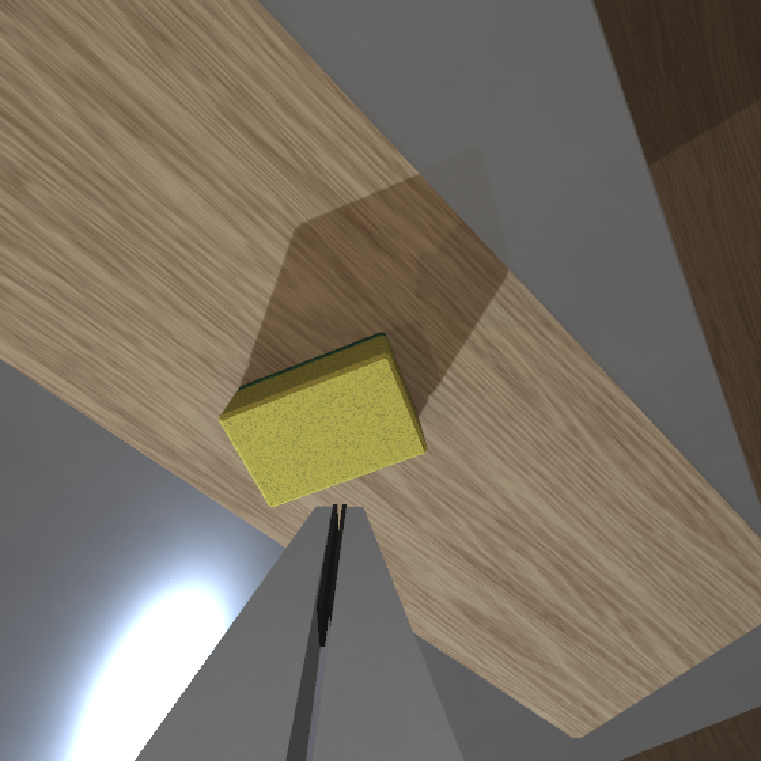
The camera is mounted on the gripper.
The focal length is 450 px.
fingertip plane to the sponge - 0.099 m.
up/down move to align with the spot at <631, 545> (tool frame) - 0.139 m down.
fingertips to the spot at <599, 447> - 0.213 m.
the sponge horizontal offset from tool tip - 0.016 m left.
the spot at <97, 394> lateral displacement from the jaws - 0.145 m left.
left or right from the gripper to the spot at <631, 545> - Right.
